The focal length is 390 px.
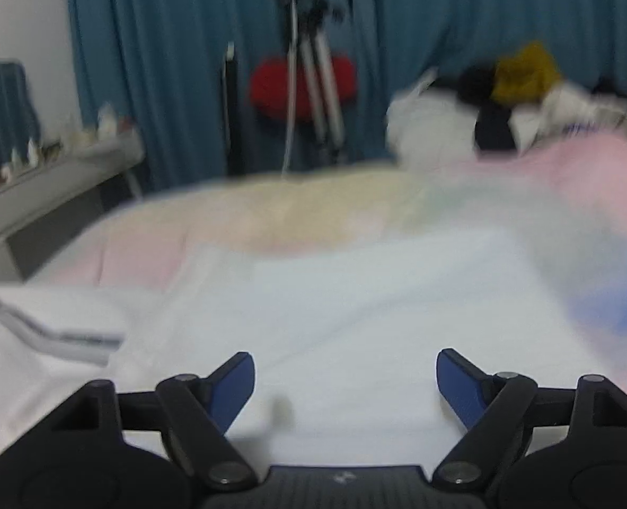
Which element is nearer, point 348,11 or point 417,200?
point 417,200

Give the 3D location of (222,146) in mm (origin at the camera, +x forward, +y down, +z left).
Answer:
(1671, -478, 408)

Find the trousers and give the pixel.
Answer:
(365,307)

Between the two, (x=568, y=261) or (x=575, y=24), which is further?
(x=575, y=24)

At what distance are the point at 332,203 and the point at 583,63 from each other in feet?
4.324

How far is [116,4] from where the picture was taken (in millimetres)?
1480

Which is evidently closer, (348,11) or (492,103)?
(492,103)

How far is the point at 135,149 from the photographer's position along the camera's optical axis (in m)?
1.674

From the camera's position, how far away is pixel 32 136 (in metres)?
1.427

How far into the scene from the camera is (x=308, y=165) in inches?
60.10

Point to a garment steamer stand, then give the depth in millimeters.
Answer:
[307,70], 1273 millimeters

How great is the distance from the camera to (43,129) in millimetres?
1493

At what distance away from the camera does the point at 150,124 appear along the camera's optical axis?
1717 mm

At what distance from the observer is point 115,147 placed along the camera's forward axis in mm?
1533

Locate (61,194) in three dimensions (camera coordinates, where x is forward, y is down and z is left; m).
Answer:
(1.297, -0.243, 0.987)

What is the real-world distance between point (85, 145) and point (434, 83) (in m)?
1.394

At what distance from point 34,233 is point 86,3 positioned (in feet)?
3.902

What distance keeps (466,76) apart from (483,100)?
5.70 inches

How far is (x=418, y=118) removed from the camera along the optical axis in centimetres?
104.7
